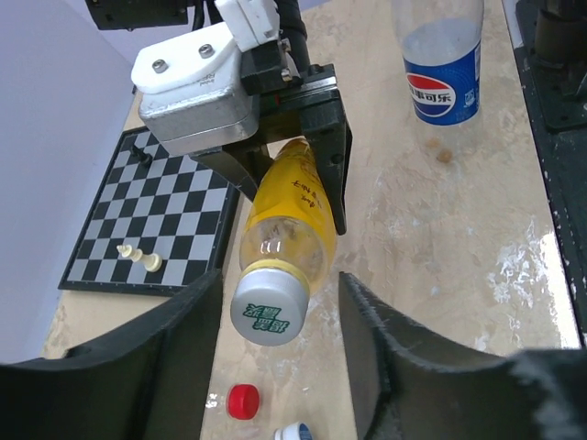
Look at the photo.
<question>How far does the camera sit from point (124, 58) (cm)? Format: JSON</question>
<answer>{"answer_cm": 81.6}</answer>
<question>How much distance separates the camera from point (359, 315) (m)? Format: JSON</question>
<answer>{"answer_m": 0.101}</answer>
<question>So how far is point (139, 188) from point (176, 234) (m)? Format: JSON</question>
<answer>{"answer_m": 0.146}</answer>
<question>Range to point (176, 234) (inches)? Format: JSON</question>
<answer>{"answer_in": 19.9}</answer>
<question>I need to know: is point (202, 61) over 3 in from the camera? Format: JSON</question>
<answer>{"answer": true}</answer>
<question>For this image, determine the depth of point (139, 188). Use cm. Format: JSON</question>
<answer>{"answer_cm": 59.2}</answer>
